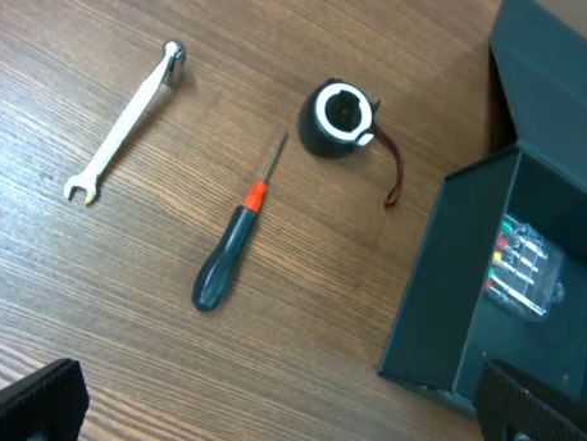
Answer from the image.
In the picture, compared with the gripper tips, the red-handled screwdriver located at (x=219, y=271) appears higher.
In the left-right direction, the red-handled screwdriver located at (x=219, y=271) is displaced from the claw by 42 millimetres left.
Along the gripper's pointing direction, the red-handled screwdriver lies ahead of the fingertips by 169 millimetres.
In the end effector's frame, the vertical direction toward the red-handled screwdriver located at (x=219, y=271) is down.
